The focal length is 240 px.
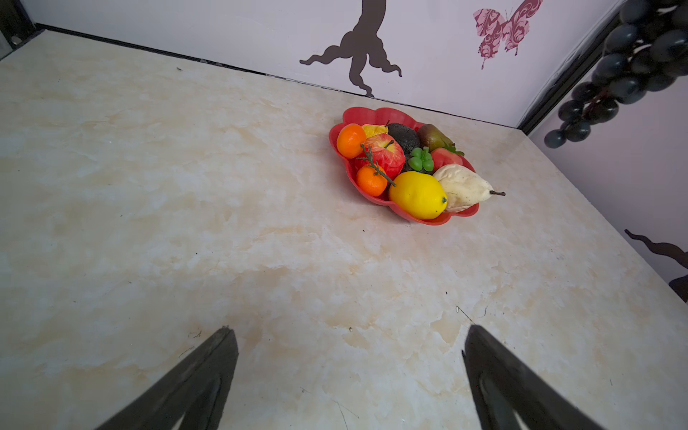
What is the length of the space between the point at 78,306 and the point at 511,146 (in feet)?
2.765

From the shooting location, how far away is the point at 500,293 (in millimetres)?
334

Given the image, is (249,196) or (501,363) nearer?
(501,363)

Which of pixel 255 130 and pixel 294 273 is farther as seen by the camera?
pixel 255 130

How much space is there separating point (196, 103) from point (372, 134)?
0.284 meters

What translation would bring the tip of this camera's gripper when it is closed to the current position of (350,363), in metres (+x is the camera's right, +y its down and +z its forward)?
(0.003, 0.090, 0.133)

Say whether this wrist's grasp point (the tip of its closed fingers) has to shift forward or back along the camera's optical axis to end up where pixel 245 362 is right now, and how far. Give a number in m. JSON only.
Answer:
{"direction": "forward", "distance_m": 0.111}

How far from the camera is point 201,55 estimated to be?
487 millimetres

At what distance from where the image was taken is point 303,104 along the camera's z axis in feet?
1.560

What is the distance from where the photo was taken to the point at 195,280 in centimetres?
23.2

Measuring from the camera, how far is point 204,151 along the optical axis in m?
0.329

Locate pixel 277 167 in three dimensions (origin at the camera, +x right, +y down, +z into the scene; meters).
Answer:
(-0.101, -0.054, 0.352)

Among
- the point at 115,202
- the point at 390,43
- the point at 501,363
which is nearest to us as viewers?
the point at 501,363

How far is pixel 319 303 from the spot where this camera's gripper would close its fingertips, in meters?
0.167

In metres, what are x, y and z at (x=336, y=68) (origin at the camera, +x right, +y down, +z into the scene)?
(-0.025, -0.300, 0.561)

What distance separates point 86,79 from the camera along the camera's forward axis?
346 mm

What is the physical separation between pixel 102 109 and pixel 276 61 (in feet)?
1.048

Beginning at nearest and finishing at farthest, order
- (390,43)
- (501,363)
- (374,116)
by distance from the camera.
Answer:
(501,363) < (374,116) < (390,43)

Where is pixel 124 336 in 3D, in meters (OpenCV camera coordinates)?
(-0.179, 0.098, 0.193)

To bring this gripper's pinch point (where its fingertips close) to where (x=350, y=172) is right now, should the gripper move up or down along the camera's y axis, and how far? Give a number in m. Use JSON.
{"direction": "up", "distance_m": 0.092}

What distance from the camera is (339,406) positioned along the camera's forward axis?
20.7 cm

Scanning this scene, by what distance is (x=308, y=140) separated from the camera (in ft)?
1.350

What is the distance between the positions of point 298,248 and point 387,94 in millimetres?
500

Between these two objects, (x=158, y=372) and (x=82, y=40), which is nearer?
(x=158, y=372)

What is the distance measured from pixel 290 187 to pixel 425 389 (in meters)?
0.266

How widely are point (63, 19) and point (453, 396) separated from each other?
77.3 cm

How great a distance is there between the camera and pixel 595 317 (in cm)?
36.1
